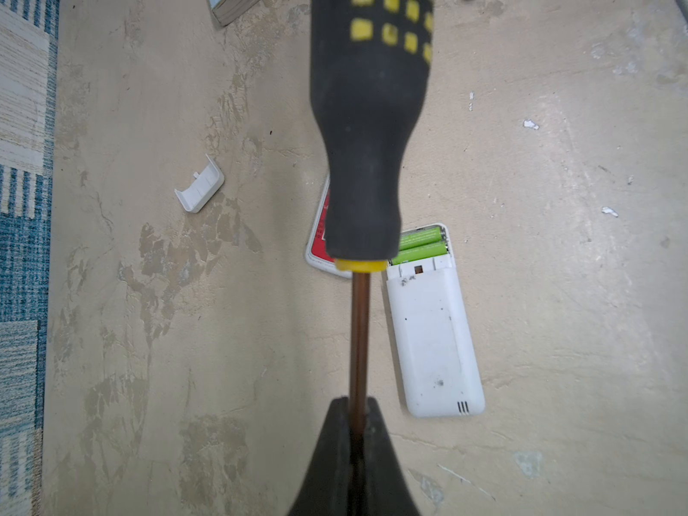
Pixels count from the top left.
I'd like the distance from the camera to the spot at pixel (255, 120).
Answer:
around 31.4 cm
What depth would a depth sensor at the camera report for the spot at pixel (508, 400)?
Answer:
around 20.2 cm
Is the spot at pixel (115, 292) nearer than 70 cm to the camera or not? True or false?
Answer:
true
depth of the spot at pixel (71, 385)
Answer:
around 36.6 cm
